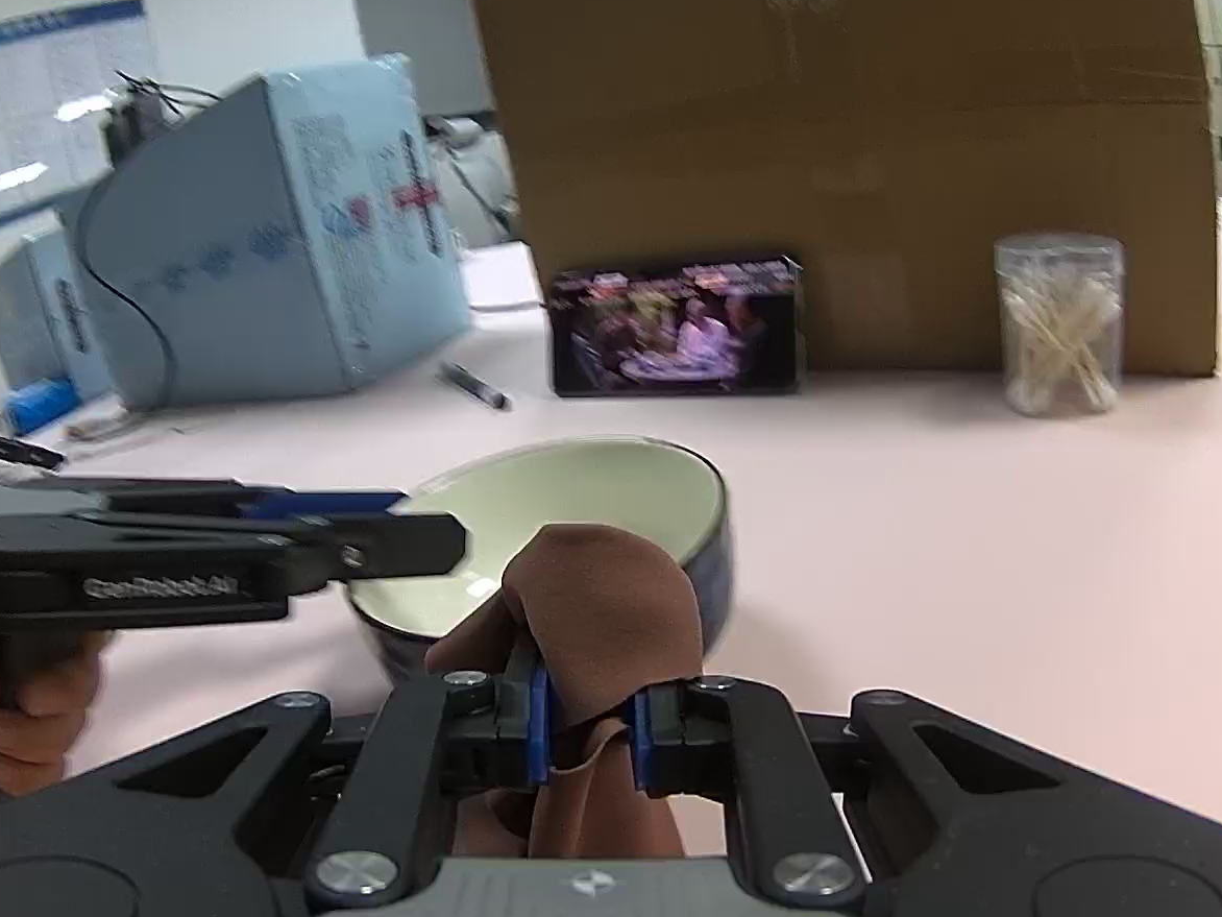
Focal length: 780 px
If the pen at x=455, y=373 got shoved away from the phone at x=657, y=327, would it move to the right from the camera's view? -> no
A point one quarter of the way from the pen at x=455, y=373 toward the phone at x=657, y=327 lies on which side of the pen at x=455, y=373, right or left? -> right
